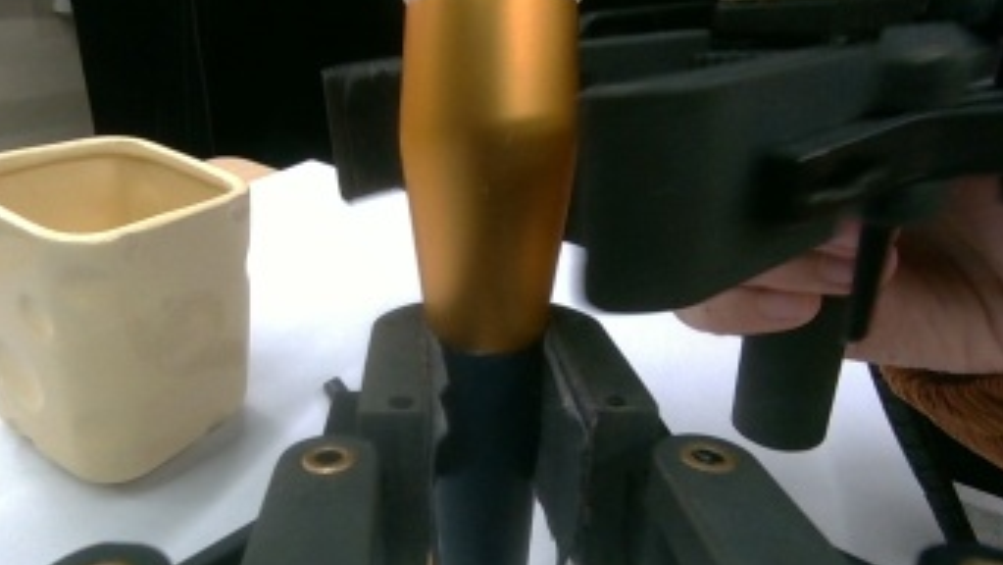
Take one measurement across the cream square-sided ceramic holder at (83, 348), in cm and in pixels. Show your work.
True size ~ 13.2 cm
Edge pixels: (82, 140), (148, 468)
Size in the image = sqrt((148 - 82)**2 + (468 - 140)**2) = 335 px
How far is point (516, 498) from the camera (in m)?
0.086
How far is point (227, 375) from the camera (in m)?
0.264
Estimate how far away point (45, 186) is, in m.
0.243
